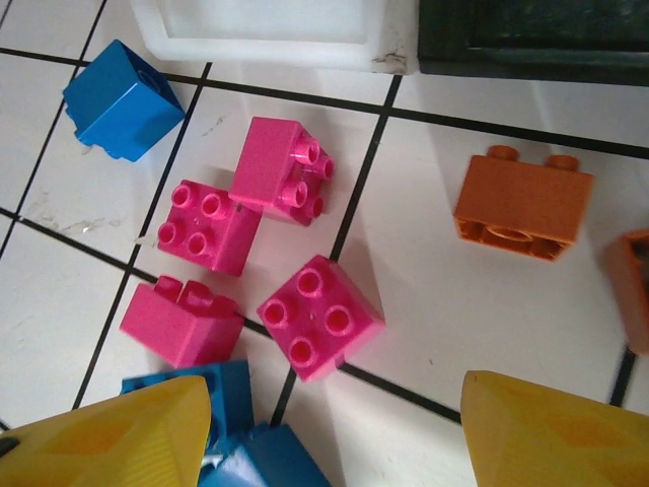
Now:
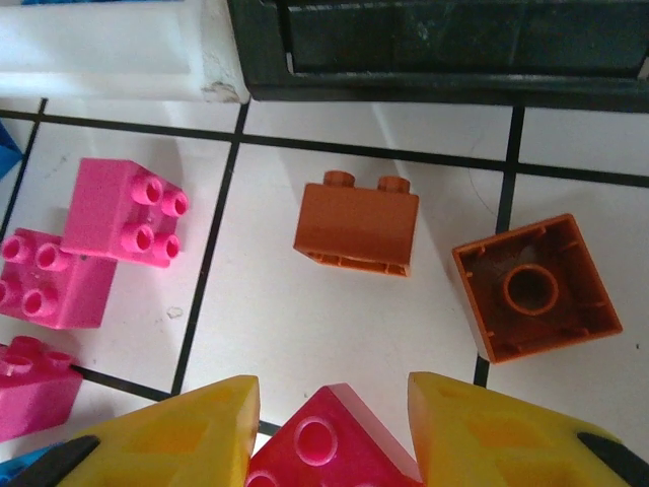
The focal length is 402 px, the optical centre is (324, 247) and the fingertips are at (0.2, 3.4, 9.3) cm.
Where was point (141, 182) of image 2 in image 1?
[304, 143]
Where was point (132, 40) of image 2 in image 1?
[316, 9]
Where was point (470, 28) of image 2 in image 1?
out of view
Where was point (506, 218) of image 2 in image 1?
out of view
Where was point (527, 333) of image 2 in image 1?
out of view
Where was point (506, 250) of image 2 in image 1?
out of view
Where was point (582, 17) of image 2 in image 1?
out of view
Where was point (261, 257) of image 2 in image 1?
[399, 225]
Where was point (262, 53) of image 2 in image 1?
[442, 25]
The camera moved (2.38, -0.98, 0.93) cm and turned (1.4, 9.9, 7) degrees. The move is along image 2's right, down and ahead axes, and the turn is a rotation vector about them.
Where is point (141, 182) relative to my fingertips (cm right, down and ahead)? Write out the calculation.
In image 1: (304, 143)
Lens distortion: small
Corrected for the turn = (304, 143) rotated by (-1.4, -9.9, -7) degrees = (221, 158)
Parallax in x = 221 - 141 = 80 px
Pixels from centre = 221 - 324 = -103 px
Depth = (focal length * move right - pixels from centre * move ahead) / parallax = (402 * 2.38 - (-103) * 0.93) / 80 = (956.76 - (-95.79)) / 80 = 1052.55 / 80 = 13.2 cm
Right of the camera = (x - centre x) * depth / focal length = (141 - 324) * 13.2 / 402 = -6.0 cm
Down from the camera = (y - centre y) * depth / focal length = (182 - 247) * 13.2 / 402 = -2.1 cm
From the fingertips = (right, down, depth) - fingertips = (-6.0, -2.1, 13.2) - (0.2, 3.4, 9.3) = (-6.2, -5.5, 3.9) cm
If I closed now, would that point be between the fingertips? no
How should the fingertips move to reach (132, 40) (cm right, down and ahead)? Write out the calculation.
In image 1: (316, 9)
Lens distortion: small
Corrected for the turn = (316, 9) rotated by (-1.4, -9.9, -7) degrees = (217, 23)
Parallax in x = 217 - 132 = 85 px
Pixels from centre = 217 - 324 = -107 px
Depth = (focal length * move right - pixels from centre * move ahead) / parallax = (402 * 2.38 - (-107) * 0.93) / 85 = (956.76 - (-99.51)) / 85 = 1056.27 / 85 = 12.4 cm
Right of the camera = (x - centre x) * depth / focal length = (132 - 324) * 12.4 / 402 = -5.9 cm
Down from the camera = (y - centre y) * depth / focal length = (40 - 247) * 12.4 / 402 = -6.4 cm
From the fingertips = (right, down, depth) - fingertips = (-5.9, -6.4, 12.4) - (0.2, 3.4, 9.3) = (-6.1, -9.8, 3.1) cm
If I closed now, would that point be between the fingertips? no
